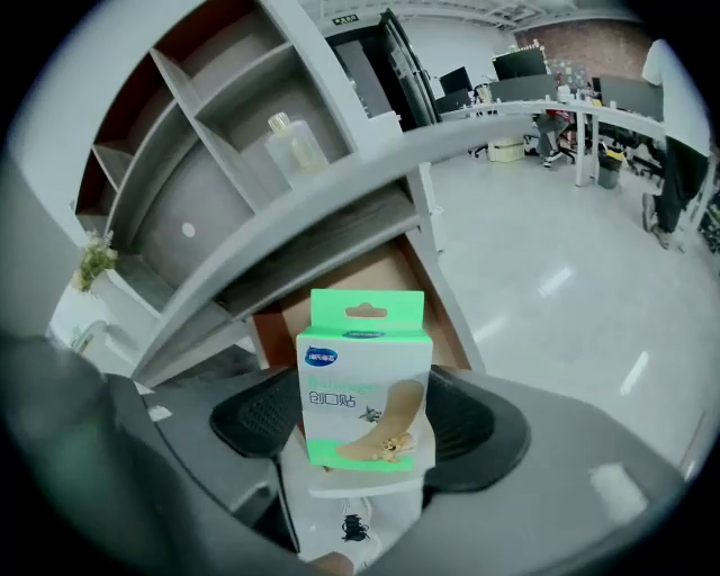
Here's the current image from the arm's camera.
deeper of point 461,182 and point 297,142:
point 461,182
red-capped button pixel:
not found
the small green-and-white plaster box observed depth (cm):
7.9
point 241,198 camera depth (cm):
40.2
